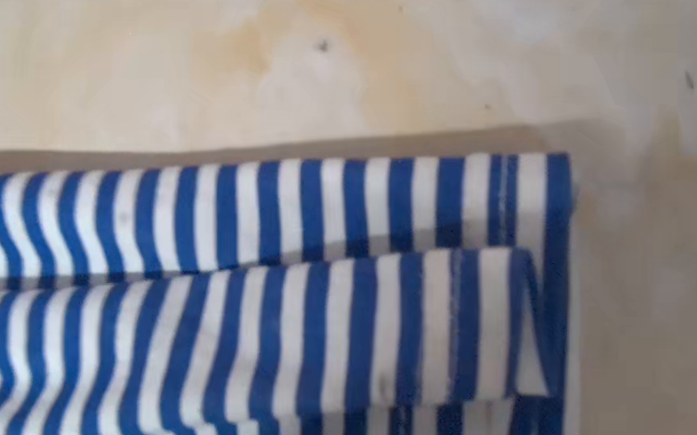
(1) How much distance separates the camera from the point at (10, 38)?
Solution: about 14.2 cm
(2) How much distance separates the camera from the point at (221, 360)?
Solution: about 10.9 cm
(3) Camera distance of the point at (110, 319)?
Solution: about 11.4 cm
(4) How far away from the viewer does the point at (164, 384) sit?
Solution: about 10.9 cm
(5) Find the distance between the point at (9, 315) and the camera.
Solution: about 11.7 cm
(6) What's the camera's distance to the point at (440, 269)?
Solution: about 10.7 cm
(7) If I'm looking through this camera, how far away is the point at (650, 327)?
Solution: about 11.2 cm
